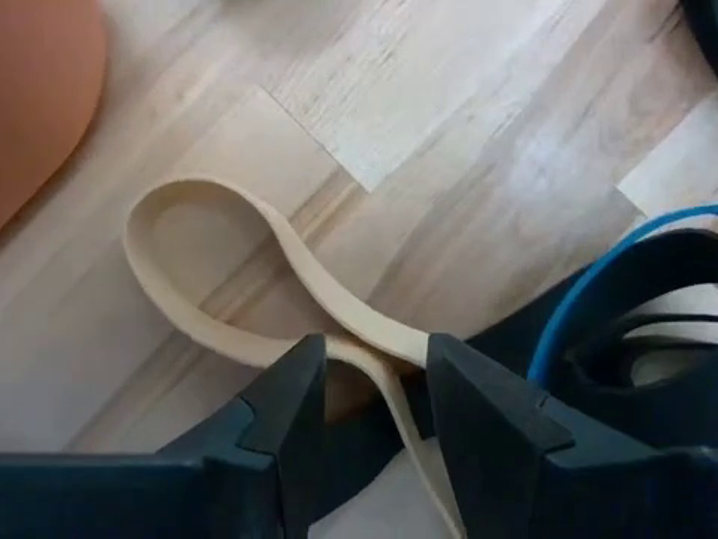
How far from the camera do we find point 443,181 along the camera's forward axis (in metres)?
0.130

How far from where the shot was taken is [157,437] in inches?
5.03

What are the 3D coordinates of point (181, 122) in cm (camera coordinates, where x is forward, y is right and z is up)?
(12.9, -4.8, 4.0)

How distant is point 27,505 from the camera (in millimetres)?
34

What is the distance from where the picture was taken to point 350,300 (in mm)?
124

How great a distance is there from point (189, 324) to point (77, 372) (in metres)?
0.036

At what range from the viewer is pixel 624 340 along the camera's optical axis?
0.412 ft

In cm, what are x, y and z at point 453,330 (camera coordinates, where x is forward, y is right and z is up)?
(12.9, 2.5, -1.6)

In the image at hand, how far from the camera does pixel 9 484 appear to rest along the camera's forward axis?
0.034 metres

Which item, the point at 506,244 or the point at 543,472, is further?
the point at 506,244

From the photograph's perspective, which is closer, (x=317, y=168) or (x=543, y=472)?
(x=543, y=472)

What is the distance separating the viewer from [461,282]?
13.0 centimetres

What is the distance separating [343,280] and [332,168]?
0.030m

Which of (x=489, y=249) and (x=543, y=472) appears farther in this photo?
(x=489, y=249)

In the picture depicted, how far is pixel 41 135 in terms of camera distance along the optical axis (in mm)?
118

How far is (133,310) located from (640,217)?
13.7 centimetres

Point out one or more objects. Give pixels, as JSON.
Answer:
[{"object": "black band", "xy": [672, 352]}, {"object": "tan rubber band", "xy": [193, 255]}, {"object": "blue band", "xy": [664, 285]}]

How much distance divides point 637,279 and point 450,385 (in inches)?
2.36
